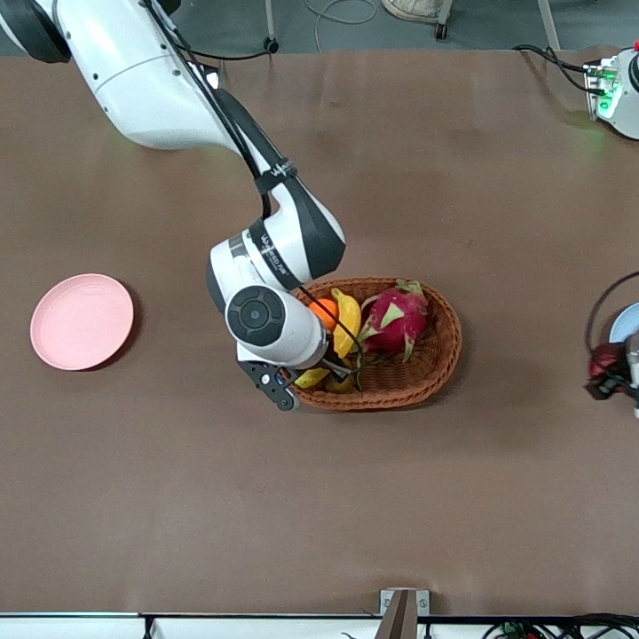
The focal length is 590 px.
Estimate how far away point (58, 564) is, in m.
0.996
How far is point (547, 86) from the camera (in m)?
1.337
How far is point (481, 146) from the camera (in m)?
1.281
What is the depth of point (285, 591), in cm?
97.5
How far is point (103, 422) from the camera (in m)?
1.081
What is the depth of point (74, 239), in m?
1.218
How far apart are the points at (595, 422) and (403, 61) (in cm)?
89.8
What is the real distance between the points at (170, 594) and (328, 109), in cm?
101.2
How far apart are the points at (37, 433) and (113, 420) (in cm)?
13.4
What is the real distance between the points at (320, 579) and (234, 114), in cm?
74.0
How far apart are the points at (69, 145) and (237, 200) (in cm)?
42.0
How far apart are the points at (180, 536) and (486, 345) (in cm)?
64.3
